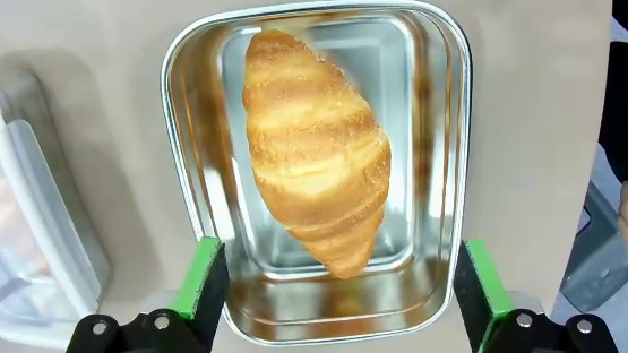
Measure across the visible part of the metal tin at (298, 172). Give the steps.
Real span ≈ 12.7 cm
Endpoints: (179, 178), (465, 165)
Span in the image = √((465 - 179)² + (178 - 165)²) = 286 px
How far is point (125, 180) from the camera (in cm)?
23.0
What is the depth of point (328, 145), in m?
0.179
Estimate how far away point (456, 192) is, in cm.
18.7
